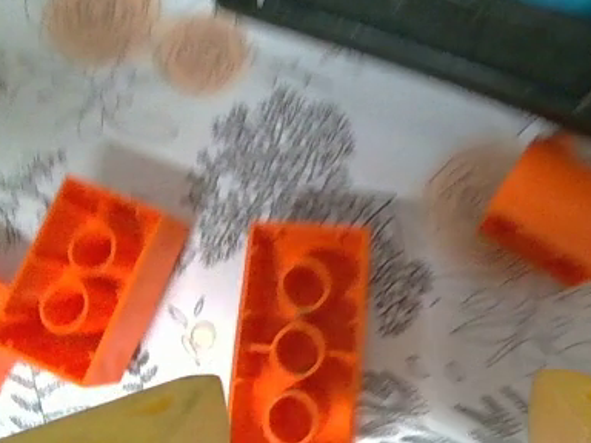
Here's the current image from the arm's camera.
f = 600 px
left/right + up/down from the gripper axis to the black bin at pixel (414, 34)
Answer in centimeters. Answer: right 1.0 / up 3.9
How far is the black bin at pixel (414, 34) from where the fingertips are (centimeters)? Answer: 9.2
